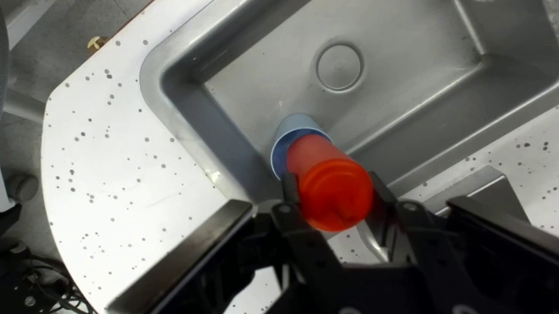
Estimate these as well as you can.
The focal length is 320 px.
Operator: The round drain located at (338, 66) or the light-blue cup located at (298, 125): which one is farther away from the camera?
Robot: round drain
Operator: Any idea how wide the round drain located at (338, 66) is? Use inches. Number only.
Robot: 1.5
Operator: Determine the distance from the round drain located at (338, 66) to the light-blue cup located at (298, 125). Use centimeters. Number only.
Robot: 7.6
